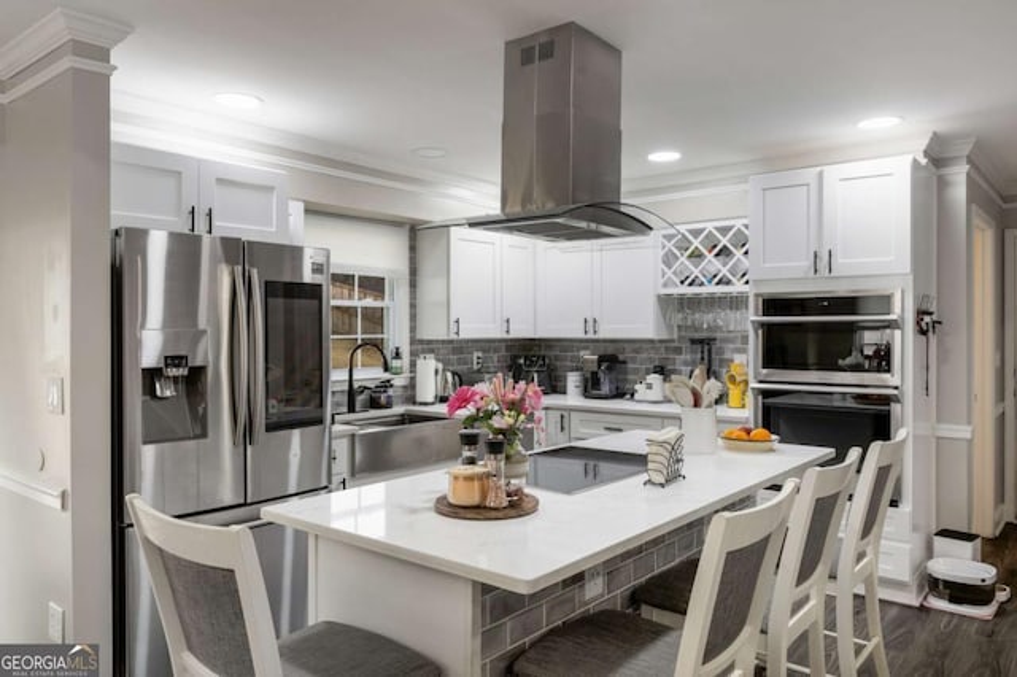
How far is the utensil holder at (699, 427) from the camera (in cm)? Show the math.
Edges: (699, 407), (699, 454)
Actual span ≈ 18.9 cm
Span in the image = 454 - 407 = 47 px
Focal length ≈ 740 px
Distance = focal length × actual span / span in the image = 740 × 18.9 / 47 = 297.6 cm
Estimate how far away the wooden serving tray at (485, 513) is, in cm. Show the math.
Edges: (433, 509), (538, 504)
Actual span ≈ 28.8 cm
Span in the image = √((538 - 433)² + (509 - 504)²) = 105 px
Distance = focal length × actual span / span in the image = 740 × 28.8 / 105 = 203.0 cm
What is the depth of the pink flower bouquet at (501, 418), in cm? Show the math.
Edges: (462, 385), (533, 426)
Actual span ≈ 24.3 cm
Span in the image = √((533 - 462)² + (426 - 385)²) = 82 px
Distance = focal length × actual span / span in the image = 740 × 24.3 / 82 = 219.3 cm
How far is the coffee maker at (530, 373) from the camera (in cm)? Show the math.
Edges: (508, 371), (554, 371)
Actual span ≈ 35.5 cm
Span in the image = 554 - 508 = 46 px
Distance = focal length × actual span / span in the image = 740 × 35.5 / 46 = 571.1 cm
